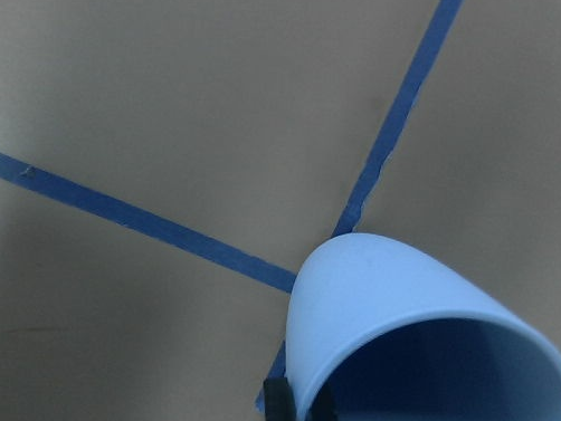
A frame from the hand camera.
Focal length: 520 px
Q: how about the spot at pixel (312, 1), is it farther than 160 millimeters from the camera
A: Yep
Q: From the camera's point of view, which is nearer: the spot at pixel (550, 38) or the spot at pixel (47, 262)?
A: spot at pixel (47, 262)
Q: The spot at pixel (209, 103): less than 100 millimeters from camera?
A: Nope
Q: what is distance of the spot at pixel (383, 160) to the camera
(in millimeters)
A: 257
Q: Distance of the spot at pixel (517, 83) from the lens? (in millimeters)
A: 267
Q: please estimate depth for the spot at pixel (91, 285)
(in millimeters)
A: 235
